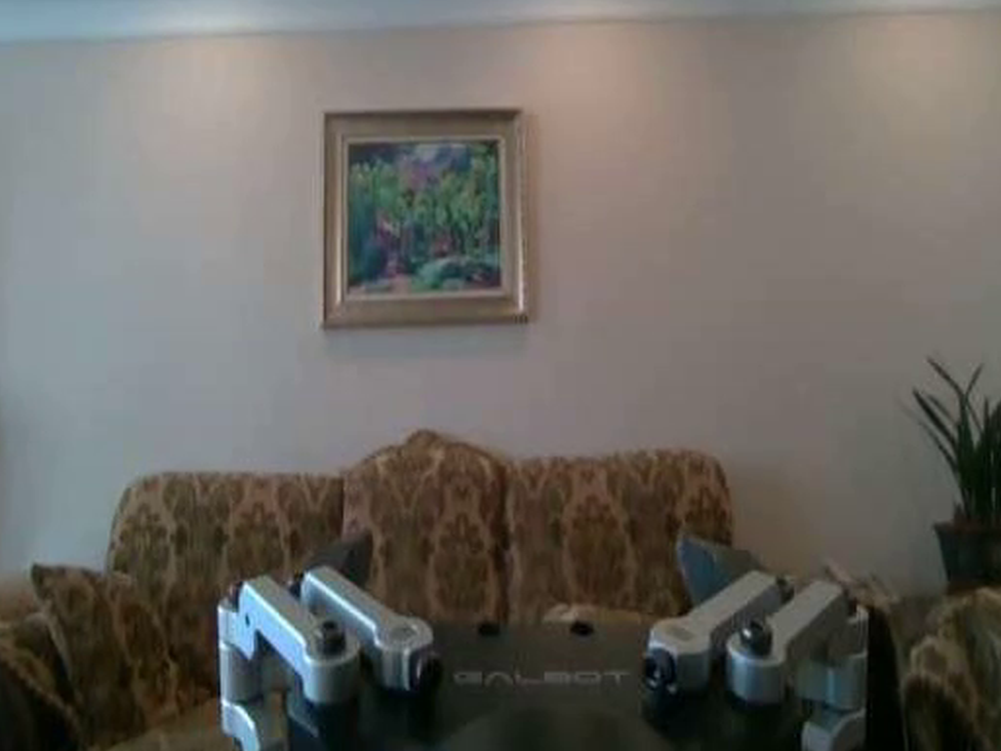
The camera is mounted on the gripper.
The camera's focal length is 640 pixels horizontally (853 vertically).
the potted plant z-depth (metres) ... 2.1
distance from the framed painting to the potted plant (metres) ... 2.1
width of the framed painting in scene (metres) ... 0.8
